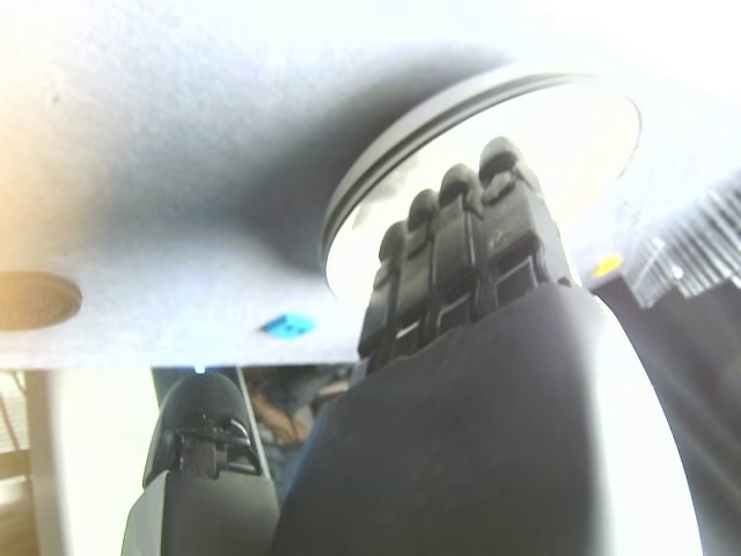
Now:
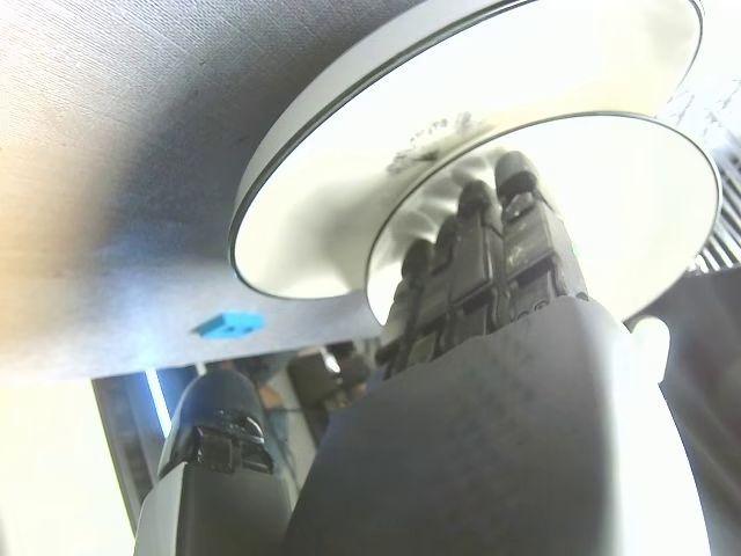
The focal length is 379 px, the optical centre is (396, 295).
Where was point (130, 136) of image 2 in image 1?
[271, 166]
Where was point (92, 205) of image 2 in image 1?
[235, 212]
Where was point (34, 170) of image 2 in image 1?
[213, 186]
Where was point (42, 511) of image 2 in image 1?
[104, 503]
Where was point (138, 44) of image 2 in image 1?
[291, 115]
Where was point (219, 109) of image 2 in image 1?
[323, 151]
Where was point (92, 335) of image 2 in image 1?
[194, 321]
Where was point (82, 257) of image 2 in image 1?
[215, 250]
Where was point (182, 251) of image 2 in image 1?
[275, 252]
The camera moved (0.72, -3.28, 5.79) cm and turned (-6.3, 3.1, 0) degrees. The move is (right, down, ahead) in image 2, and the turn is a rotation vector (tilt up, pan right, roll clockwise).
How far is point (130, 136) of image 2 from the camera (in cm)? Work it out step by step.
Same point in image 1: (271, 166)
Lens distortion: small
Without the rotation = (271, 166) rotated by (6.3, -3.1, 0) degrees = (241, 114)
Parallax in x = 241 - 130 = 111 px
Pixels from centre = 241 - 396 = -155 px
Depth = (focal length * move right - pixels from centre * move ahead) / parallax = (379 * 0.72 - (-155) * 5.79) / 111 = (272.88 - (-897.45)) / 111 = 1170.33 / 111 = 10.5 cm
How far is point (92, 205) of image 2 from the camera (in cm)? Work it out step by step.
Same point in image 1: (235, 212)
Lens distortion: small
Without the rotation = (235, 212) rotated by (6.3, -3.1, 0) degrees = (205, 164)
Parallax in x = 205 - 92 = 113 px
Pixels from centre = 205 - 396 = -191 px
Depth = (focal length * move right - pixels from centre * move ahead) / parallax = (379 * 0.72 - (-191) * 5.79) / 113 = (272.88 - (-1105.89)) / 113 = 1378.77 / 113 = 12.2 cm
